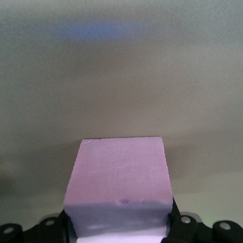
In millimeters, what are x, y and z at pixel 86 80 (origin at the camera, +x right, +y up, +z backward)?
(-22, 27, -138)

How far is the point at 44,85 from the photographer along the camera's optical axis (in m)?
0.142

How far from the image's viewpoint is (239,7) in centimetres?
11.2

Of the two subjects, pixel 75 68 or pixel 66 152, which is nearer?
pixel 75 68

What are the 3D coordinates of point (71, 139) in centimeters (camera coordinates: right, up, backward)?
(-3.9, -1.4, -16.4)

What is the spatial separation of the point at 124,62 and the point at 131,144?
5.9 centimetres

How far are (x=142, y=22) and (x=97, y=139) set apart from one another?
88 mm

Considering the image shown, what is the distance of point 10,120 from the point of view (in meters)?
0.157

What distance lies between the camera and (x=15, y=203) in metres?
0.207

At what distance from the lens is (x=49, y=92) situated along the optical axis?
0.473 feet

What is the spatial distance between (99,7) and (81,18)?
12 millimetres

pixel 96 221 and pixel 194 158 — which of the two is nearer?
pixel 96 221

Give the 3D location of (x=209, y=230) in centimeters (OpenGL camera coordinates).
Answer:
(4.7, -5.8, -10.7)

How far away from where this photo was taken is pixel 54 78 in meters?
0.139

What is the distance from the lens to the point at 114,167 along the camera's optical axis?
0.447 ft

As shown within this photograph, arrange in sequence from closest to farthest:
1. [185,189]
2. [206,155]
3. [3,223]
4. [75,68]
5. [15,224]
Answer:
[15,224] → [75,68] → [206,155] → [185,189] → [3,223]

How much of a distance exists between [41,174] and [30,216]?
0.065 meters

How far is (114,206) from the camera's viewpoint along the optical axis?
0.380 feet

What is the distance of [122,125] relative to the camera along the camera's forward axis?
0.511ft

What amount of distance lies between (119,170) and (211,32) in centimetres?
10.1

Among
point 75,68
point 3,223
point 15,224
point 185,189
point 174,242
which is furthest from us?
point 3,223

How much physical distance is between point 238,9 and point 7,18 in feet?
0.428

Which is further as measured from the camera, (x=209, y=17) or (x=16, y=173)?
(x=16, y=173)
